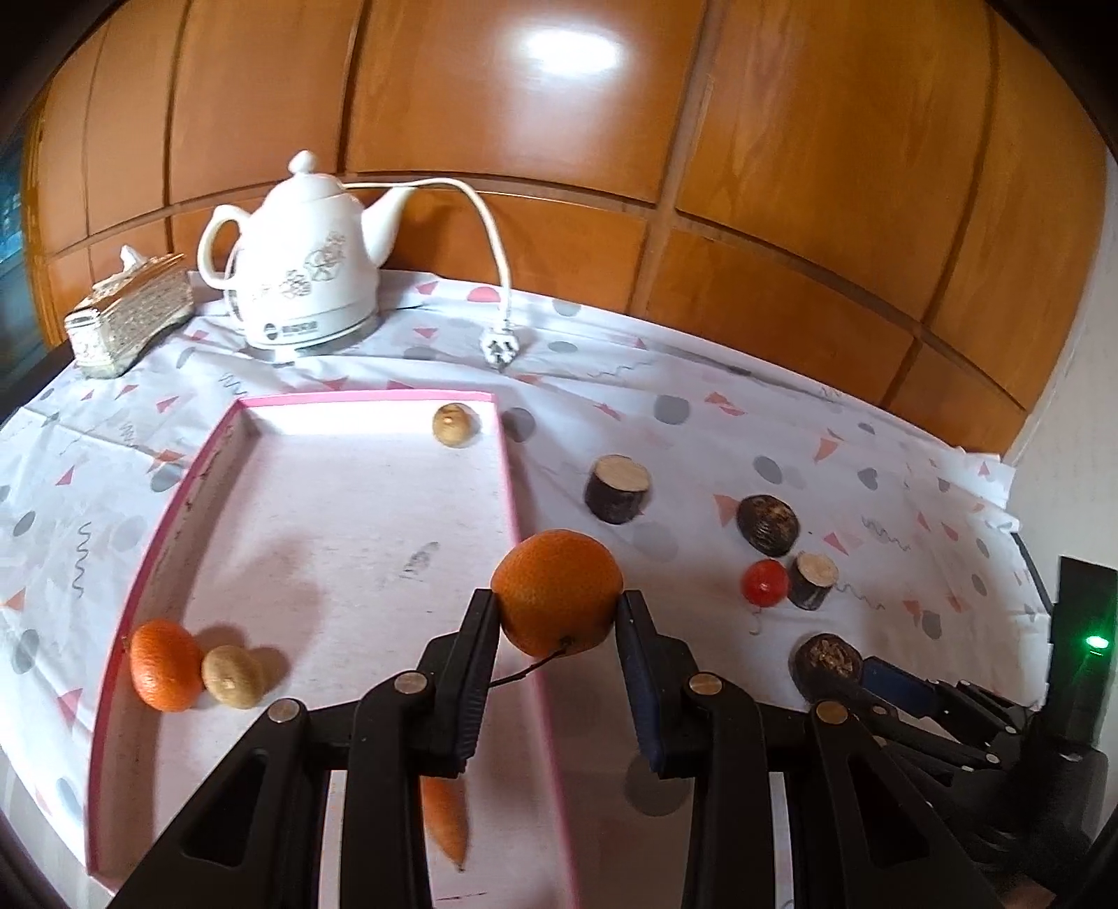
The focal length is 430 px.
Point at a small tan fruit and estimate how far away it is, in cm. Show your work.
Position in the image: (452, 424)
Edge pixels: (453, 403), (453, 446)
Size in pixels = 446 - 403 = 43 px
True size ≈ 2.7 cm
Depth = focal length · true size / size in pixels = 430 · 2.7 / 43 = 27.0 cm
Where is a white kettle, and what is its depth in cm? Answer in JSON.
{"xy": [312, 247], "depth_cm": 28.0}
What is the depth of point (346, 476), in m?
0.236
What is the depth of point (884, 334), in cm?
40.8
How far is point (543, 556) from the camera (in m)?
0.117
